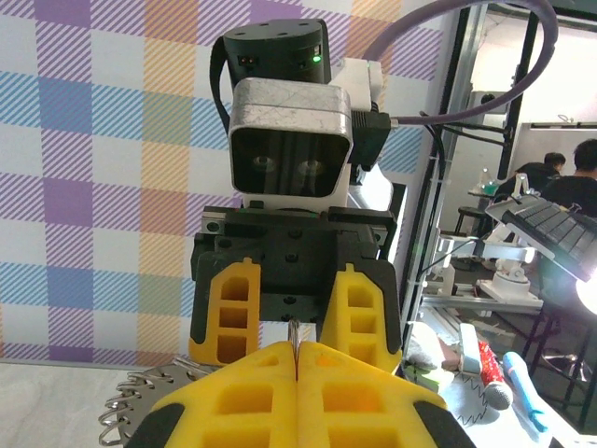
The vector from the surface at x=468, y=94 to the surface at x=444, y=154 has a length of 4.6 inches.
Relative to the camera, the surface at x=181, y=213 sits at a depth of 28.2 inches.
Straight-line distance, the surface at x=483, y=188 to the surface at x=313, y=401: 179.0 inches.
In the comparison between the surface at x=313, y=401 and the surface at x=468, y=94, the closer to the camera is the surface at x=313, y=401.
